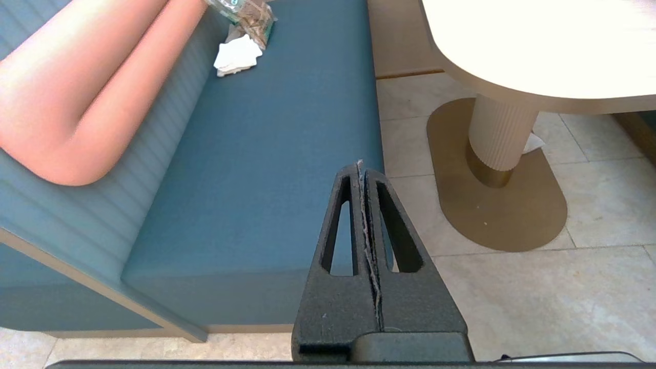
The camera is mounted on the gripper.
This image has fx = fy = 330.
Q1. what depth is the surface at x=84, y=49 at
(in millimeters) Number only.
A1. 629

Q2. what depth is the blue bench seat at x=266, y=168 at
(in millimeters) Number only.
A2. 787

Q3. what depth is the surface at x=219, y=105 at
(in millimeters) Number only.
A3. 988

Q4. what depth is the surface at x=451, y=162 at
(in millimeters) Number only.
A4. 1165

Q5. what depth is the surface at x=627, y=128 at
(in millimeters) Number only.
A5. 1167

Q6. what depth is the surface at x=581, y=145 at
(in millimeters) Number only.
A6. 1150

